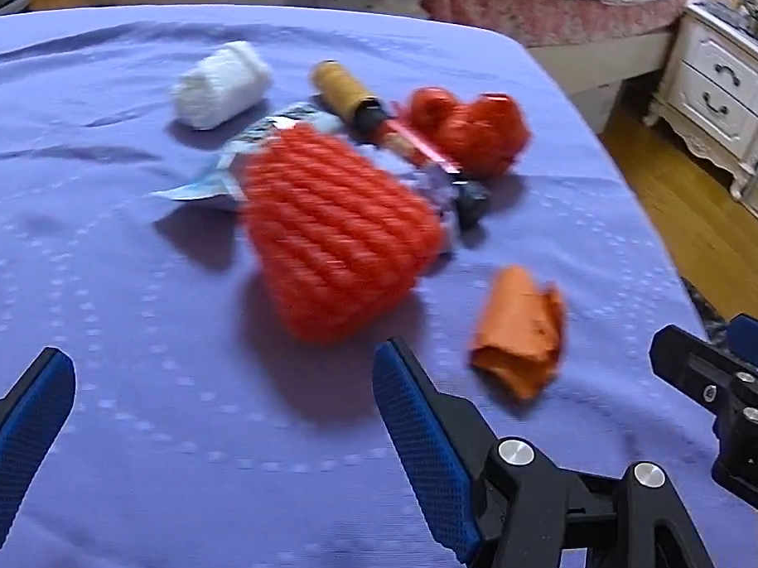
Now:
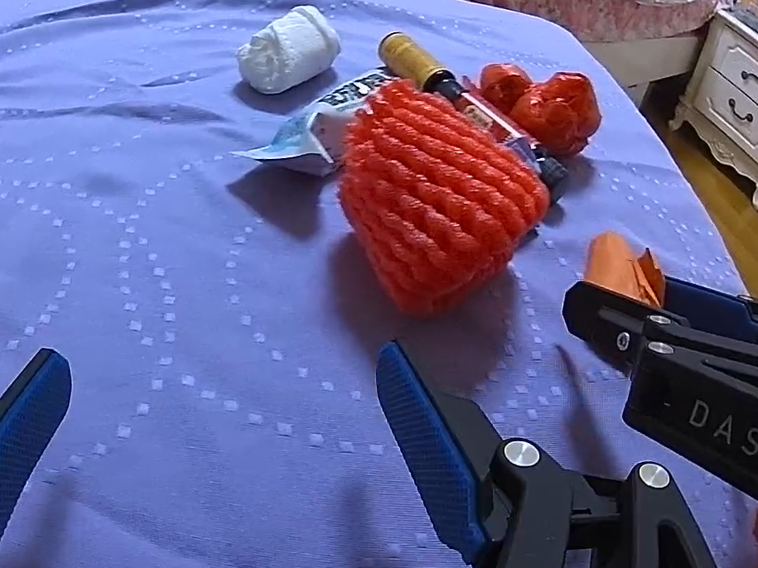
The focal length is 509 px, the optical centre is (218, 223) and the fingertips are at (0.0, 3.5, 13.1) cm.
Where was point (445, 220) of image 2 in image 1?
[329, 258]
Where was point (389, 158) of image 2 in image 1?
[279, 201]
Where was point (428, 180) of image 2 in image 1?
[315, 220]
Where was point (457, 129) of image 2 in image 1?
[347, 169]
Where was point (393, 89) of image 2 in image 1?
[291, 132]
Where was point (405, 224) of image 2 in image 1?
[293, 262]
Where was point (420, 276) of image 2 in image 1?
[308, 310]
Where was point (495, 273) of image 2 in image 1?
[393, 302]
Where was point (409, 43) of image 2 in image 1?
[339, 71]
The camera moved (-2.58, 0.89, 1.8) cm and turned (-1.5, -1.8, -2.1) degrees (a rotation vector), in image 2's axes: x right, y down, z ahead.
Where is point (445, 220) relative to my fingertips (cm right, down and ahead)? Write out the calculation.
Same point in image 1: (329, 258)
Lens distortion: too large to triangulate
Depth by eye ≈ 13.3 cm
Right of the camera ≈ 6.4 cm
Down from the camera ≈ -0.1 cm
From the fingertips = (right, down, depth) - fingertips = (6.4, -0.1, 13.3) - (0.0, 3.5, 13.1) = (6.4, -3.6, 0.2) cm
Between the fingers? no
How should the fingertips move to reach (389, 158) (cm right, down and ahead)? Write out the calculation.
Same point in image 1: (279, 201)
Lens distortion: small
Corrected for the turn = (279, 201) rotated by (1.5, 1.8, 2.1) degrees = (296, 190)
Parallax in x = 296 - 389 = -93 px
Pixels from centre = 296 - 218 = 78 px
Depth = (focal length × move right - pixels from centre × move ahead) / parallax = (509 × (-2.58) - 78 × 1.8) / (-93) = (-1313.22 - 140.4) / (-93) = -1453.62 / (-93) = 15.6 cm
Right of the camera ≈ 5.5 cm
Down from the camera ≈ -2.1 cm
From the fingertips = (right, down, depth) - fingertips = (5.5, -2.1, 15.6) - (0.0, 3.5, 13.1) = (5.5, -5.6, 2.5) cm
Between the fingers? no
